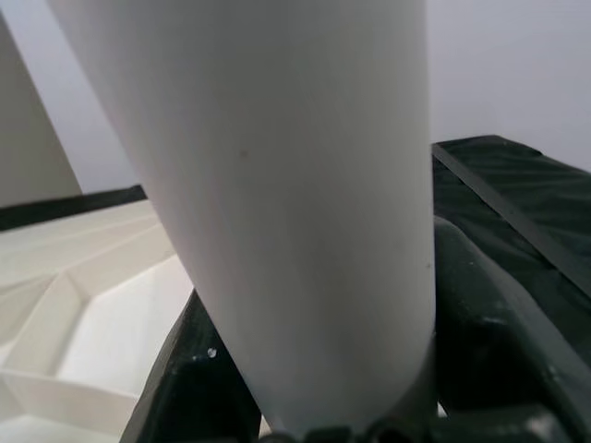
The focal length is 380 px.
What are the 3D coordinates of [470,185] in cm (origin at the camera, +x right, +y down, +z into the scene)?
(18.8, -3.5, 40.7)

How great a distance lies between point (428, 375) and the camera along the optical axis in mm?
63

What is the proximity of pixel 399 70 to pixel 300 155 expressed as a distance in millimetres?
19

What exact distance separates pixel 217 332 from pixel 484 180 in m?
0.416

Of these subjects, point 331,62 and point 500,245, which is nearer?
point 331,62

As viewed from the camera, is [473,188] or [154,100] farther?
[473,188]

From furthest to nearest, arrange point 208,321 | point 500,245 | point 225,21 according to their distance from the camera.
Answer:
point 500,245, point 208,321, point 225,21

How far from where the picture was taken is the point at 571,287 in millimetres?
260

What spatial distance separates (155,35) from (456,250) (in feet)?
0.193

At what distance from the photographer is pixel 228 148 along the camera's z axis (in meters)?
0.052

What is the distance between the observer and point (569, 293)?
0.255 metres

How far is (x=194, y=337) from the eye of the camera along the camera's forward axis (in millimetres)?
61

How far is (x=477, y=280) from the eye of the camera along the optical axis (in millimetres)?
60

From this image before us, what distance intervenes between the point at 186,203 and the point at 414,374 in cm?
4.5

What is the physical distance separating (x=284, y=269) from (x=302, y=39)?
33mm

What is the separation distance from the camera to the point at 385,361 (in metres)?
0.057

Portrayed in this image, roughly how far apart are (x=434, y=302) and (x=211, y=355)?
0.037 metres

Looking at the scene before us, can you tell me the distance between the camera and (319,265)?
6.0cm

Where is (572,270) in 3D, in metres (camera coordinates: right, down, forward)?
(0.200, 0.039, 0.272)

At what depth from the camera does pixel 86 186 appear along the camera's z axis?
0.564 m

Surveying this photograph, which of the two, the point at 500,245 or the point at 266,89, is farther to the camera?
the point at 500,245

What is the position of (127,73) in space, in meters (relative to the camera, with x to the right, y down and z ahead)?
(-0.022, -0.019, 0.049)

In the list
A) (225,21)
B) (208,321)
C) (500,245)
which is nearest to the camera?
(225,21)
